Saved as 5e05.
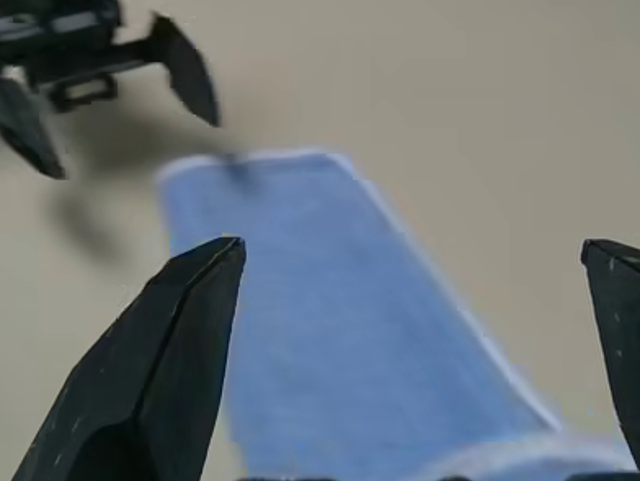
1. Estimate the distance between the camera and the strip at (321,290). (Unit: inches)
10.8 inches.
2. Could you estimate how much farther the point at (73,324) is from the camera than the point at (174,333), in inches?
7.0 inches.
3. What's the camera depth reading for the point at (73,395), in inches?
3.1 inches.
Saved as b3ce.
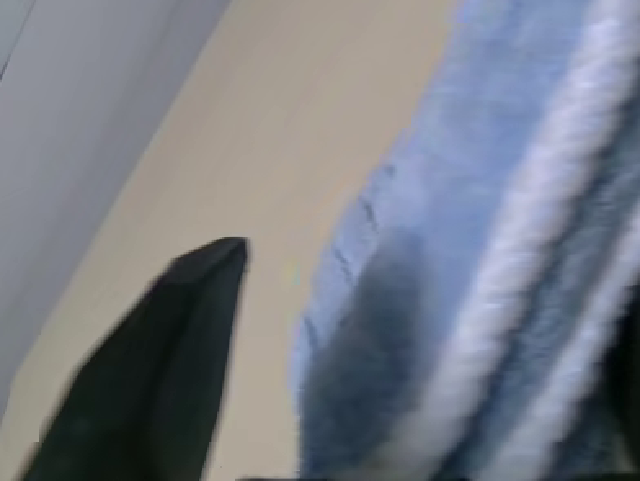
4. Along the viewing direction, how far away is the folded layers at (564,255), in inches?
4.1 inches.
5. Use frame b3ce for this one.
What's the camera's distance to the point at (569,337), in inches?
4.2 inches.
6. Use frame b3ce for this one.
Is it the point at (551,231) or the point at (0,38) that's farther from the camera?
The point at (0,38).
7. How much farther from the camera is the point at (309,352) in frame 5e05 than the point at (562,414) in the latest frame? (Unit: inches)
5.7 inches.
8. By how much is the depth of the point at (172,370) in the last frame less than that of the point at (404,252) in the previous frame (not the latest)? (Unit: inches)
8.3 inches.
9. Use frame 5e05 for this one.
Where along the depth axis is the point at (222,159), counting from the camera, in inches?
13.6 inches.
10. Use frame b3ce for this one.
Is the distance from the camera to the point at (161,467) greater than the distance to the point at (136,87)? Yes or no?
No.
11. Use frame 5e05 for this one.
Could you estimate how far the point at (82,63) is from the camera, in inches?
12.2 inches.
